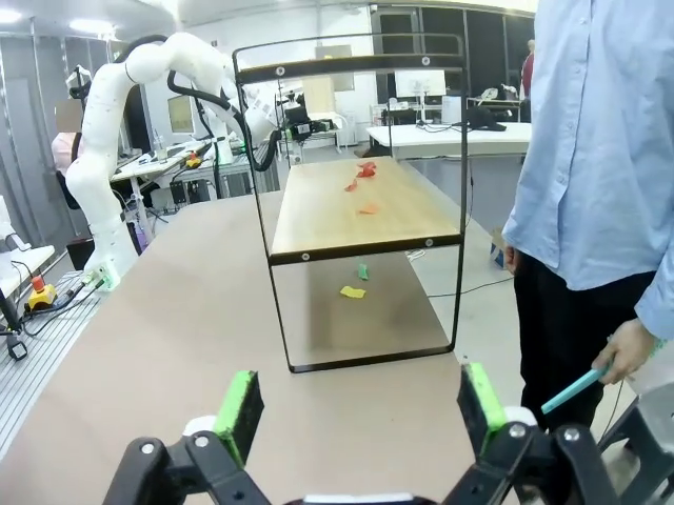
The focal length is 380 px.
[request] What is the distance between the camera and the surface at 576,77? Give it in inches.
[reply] 18.0 inches
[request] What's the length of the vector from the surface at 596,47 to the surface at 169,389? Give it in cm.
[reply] 77.0 centimetres
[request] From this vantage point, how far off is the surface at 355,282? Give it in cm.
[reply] 63.2 centimetres
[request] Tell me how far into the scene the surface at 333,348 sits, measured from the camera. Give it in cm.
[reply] 48.5 centimetres
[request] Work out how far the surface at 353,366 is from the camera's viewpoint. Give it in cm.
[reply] 45.1 centimetres
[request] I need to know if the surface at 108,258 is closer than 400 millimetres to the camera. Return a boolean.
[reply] False
